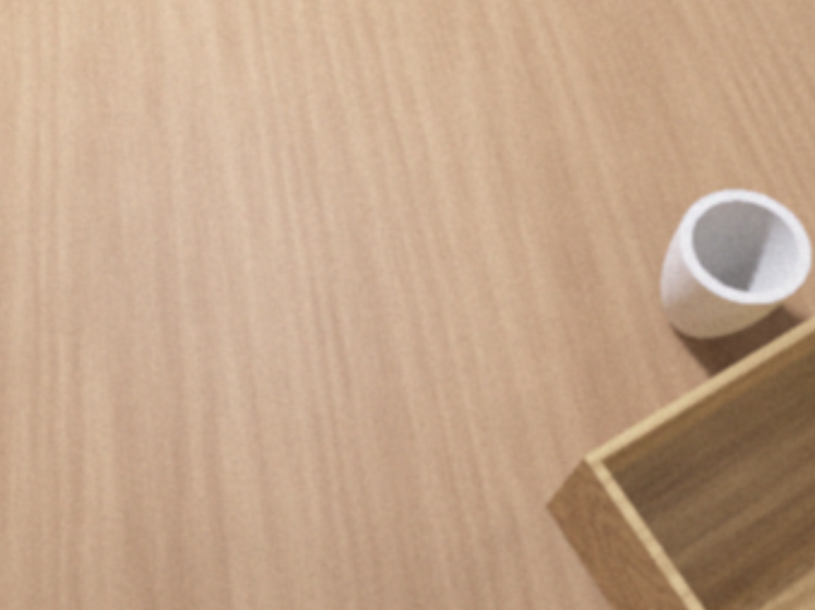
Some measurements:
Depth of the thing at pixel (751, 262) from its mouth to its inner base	4.2 cm
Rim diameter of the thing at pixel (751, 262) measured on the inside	3.7 cm
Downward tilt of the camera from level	63°
